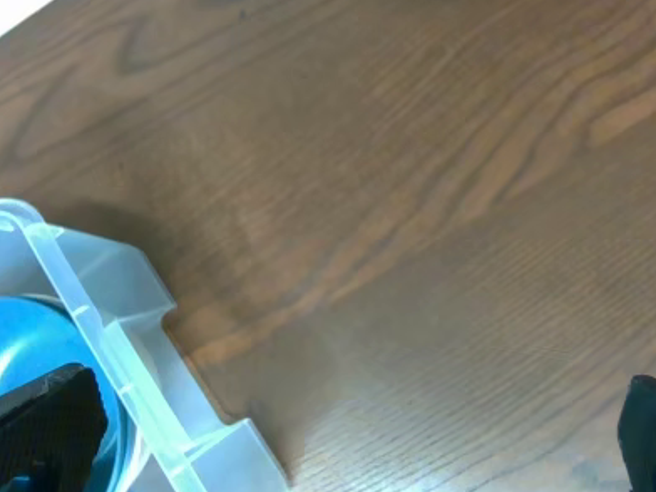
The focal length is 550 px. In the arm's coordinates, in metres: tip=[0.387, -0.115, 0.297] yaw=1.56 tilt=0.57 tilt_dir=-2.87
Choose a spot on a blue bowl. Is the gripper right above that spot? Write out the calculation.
Blue bowl: pixel (2, 338)
Going straight down, the gripper lands at: (429, 314)
Error right in the image ≈ -0.305 m
Error up in the image ≈ -0.019 m
Image right, in the arm's axes = (cos(yaw), sin(yaw)) = (cos(1.56), sin(1.56)) = (0.011, 1.000)
Image up, in the arm's axes = (-sin(yaw), cos(yaw)) = (-1.000, 0.011)
Move = error right × image right + error up × image up = -0.305 × (0.011, 1.000) + (-0.019) × (-1.000, 0.011) = (0.016, -0.305) m
Target = tip + move = (0.387, -0.115) + (0.016, -0.305) = (0.403, -0.420) m
Length of the move = √(0.016² + (-0.305)²) = 0.305 m
Lined up (within 0.02 m)? 0.305 ≥ 0.02, so no
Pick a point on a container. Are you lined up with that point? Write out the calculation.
Container: pixel (211, 476)
Going straight down, the gripper lands at: (429, 314)
Error right in the image ≈ -0.124 m
Error up in the image ≈ -0.090 m
Image right, in the arm's axes = (cos(yaw), sin(yaw)) = (cos(1.56), sin(1.56)) = (0.011, 1.000)
Image up, in the arm's axes = (-sin(yaw), cos(yaw)) = (-1.000, 0.011)
Move = error right × image right + error up × image up = -0.124 × (0.011, 1.000) + (-0.090) × (-1.000, 0.011) = (0.089, -0.125) m
Target = tip + move = (0.387, -0.115) + (0.089, -0.125) = (0.476, -0.240) m
Length of the move = √(0.089² + (-0.125)²) = 0.153 m
Lined up (within 0.02 m)? 0.153 ≥ 0.02, so no
